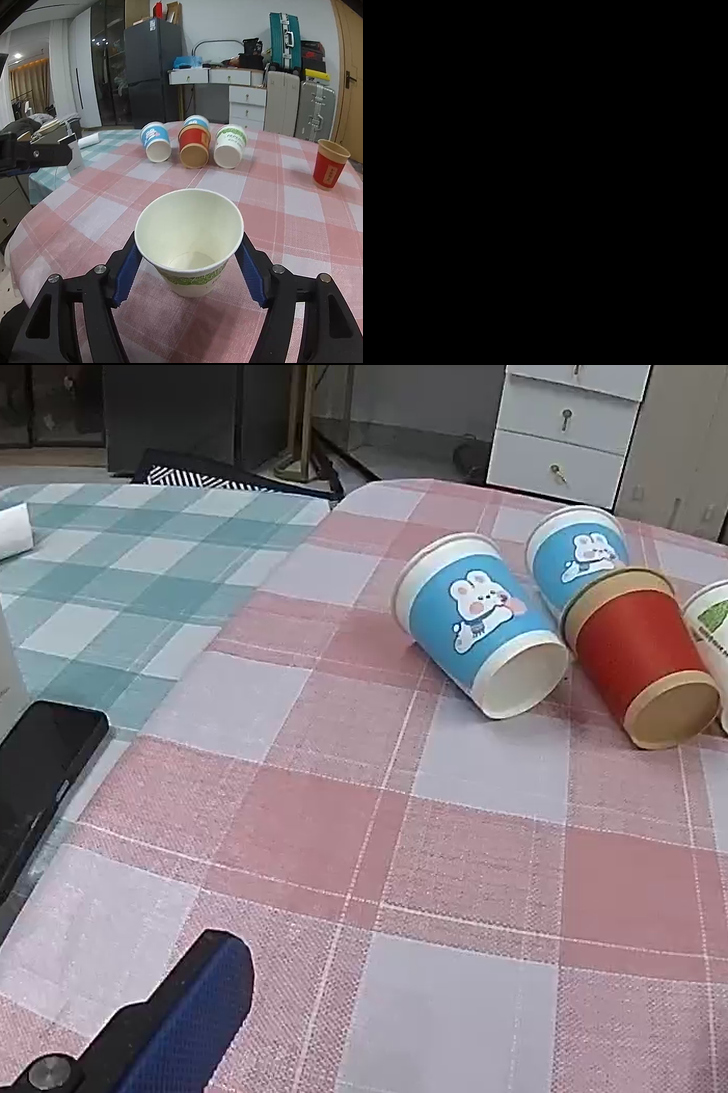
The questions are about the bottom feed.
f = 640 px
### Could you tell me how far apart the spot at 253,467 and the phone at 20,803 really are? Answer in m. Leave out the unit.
1.728

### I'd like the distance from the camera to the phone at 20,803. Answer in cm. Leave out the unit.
39.9

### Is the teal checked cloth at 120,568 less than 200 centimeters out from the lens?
Yes.

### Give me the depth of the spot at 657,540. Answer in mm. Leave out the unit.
559

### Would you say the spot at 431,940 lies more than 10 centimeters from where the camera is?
Yes.

